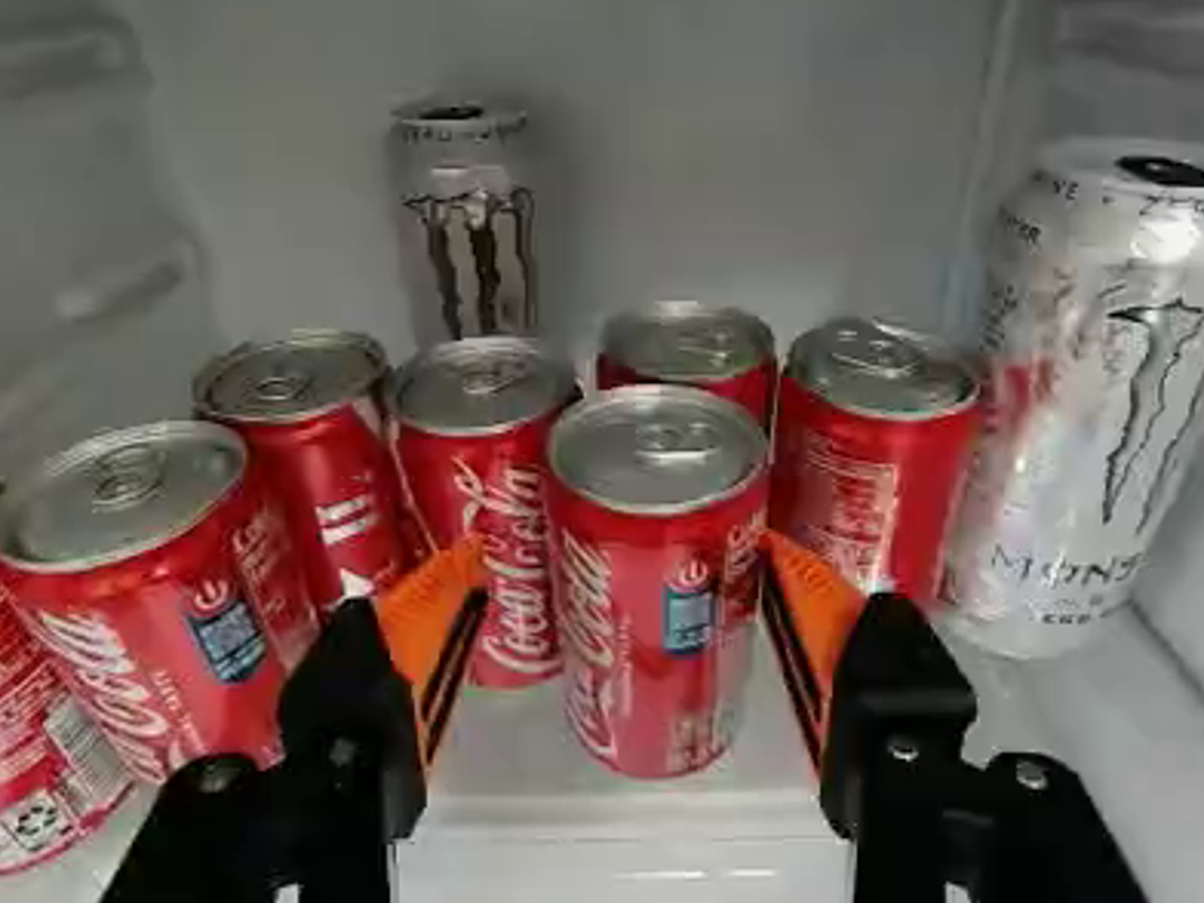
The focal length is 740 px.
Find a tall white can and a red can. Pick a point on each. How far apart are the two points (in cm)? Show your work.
Tall white can: pixel (1116, 388), depth ≈ 18.9 cm
Red can: pixel (655, 634), depth ≈ 17.7 cm
Difference across the image ≈ 13.4 cm
Depth difference = 18.9 − 17.7 = 1.2 cm
Distance = √(difference across the image² + depth difference²) = √(13.4² + 1.2²) = 13.5 cm
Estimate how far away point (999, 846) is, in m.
0.112
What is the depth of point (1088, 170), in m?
0.184
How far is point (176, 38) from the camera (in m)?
0.317
